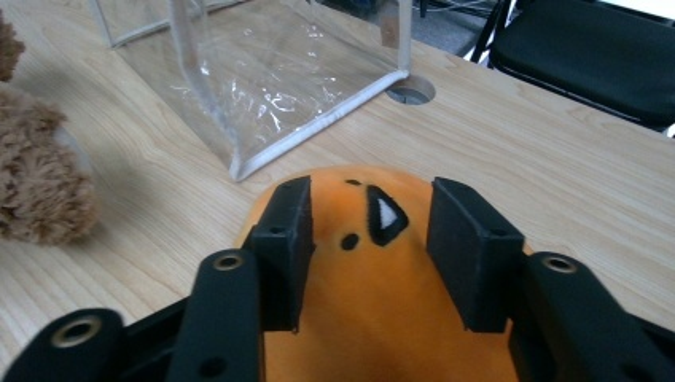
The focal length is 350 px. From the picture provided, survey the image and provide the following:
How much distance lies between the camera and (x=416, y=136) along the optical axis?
0.950ft

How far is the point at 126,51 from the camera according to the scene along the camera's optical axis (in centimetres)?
35.6

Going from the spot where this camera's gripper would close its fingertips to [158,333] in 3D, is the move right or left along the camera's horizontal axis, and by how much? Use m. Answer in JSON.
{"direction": "left", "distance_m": 0.041}

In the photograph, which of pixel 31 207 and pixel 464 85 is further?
pixel 464 85

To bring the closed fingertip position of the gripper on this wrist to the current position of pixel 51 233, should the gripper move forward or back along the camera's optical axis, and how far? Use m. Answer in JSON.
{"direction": "forward", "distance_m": 0.063}

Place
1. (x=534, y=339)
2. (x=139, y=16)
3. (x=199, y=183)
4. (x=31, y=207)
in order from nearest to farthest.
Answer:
(x=534, y=339) → (x=31, y=207) → (x=199, y=183) → (x=139, y=16)

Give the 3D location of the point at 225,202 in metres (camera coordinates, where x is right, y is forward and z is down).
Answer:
(-0.078, 0.242, 0.009)

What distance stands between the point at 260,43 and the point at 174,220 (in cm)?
22.9

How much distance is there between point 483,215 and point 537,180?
0.718 ft

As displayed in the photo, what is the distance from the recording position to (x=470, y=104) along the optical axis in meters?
0.318

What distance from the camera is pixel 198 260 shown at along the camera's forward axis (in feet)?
0.704

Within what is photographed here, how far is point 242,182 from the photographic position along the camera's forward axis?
0.833ft

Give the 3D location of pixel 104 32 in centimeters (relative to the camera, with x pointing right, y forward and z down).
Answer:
(-23.4, 34.5, -15.9)

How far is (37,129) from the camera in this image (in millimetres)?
172

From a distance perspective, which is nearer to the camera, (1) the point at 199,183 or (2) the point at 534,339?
(2) the point at 534,339

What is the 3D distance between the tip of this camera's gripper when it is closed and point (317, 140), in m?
0.178

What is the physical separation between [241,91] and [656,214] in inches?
13.51

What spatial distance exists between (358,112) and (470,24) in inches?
65.67

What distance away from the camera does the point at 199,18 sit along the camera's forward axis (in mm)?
400

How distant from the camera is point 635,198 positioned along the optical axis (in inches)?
10.01

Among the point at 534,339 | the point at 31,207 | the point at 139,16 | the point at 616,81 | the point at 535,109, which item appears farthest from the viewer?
the point at 616,81

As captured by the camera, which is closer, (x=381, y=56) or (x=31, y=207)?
(x=31, y=207)

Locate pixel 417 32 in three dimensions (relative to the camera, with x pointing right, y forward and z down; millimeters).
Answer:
(377, 1606, -736)

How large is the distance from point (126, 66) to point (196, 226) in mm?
218

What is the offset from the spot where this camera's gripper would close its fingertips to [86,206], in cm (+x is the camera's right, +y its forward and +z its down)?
(-13.7, 6.4, 0.1)

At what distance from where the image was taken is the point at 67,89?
1.031 ft
